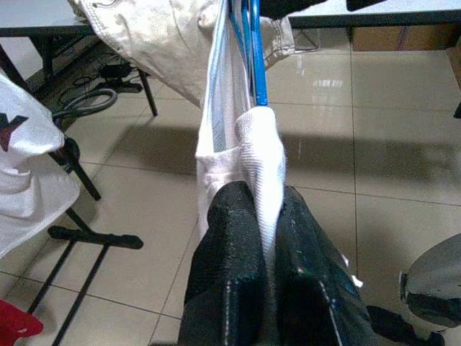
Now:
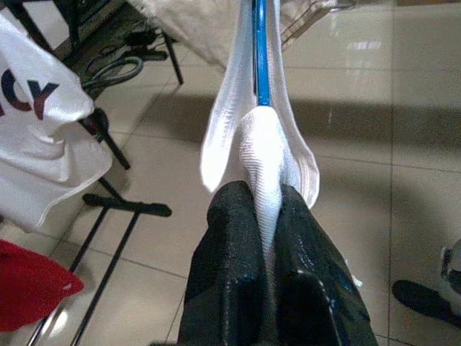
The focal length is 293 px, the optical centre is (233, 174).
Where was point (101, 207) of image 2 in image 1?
[67, 241]
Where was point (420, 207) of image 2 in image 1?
[383, 234]
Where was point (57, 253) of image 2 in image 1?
[15, 291]
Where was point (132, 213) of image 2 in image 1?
[101, 246]
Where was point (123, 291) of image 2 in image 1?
[88, 331]
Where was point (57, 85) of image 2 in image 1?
[27, 118]
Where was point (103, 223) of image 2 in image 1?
[69, 257]
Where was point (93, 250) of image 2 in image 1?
[56, 287]
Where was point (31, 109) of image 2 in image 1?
out of view
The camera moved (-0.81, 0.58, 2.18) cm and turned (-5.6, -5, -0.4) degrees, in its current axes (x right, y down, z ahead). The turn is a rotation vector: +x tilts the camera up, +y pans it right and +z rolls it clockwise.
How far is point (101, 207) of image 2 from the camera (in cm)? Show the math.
In image 1: (67, 241)
Lens distortion: small
Corrected for the turn = (67, 241) rotated by (5.6, 5, 0.4) degrees = (101, 208)
Parallax in y = 208 − 207 = 1 px, too small to triangulate
Depth by eye ≈ 114.6 cm
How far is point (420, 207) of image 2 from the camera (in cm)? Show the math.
In image 1: (383, 234)
Lens distortion: small
Corrected for the turn = (383, 234) rotated by (5.6, 5, 0.4) degrees = (414, 208)
Parallax in x = 414 − 420 = -6 px, too small to triangulate
Depth by eye ≈ 92.7 cm
